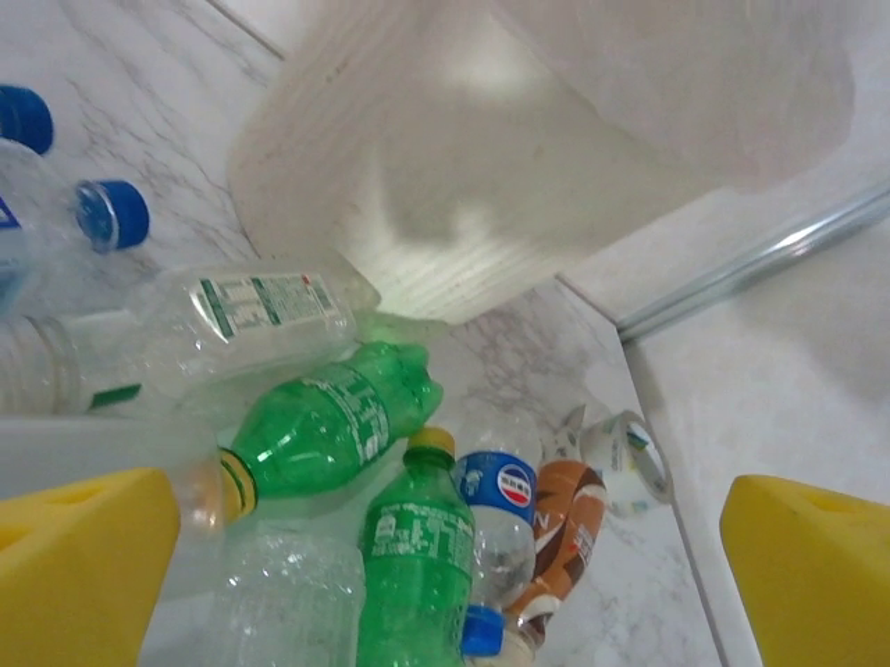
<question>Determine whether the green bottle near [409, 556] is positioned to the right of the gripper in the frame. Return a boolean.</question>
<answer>False</answer>
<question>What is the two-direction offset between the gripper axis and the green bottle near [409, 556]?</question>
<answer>Left by 19 millimeters / down by 151 millimeters.</answer>
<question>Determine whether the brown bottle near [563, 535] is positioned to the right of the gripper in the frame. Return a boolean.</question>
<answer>True</answer>
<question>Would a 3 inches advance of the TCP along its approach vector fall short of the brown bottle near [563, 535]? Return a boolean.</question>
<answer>True</answer>
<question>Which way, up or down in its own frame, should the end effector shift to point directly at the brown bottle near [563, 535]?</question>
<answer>Down.</answer>
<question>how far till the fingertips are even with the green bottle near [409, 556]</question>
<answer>106 millimeters.</answer>
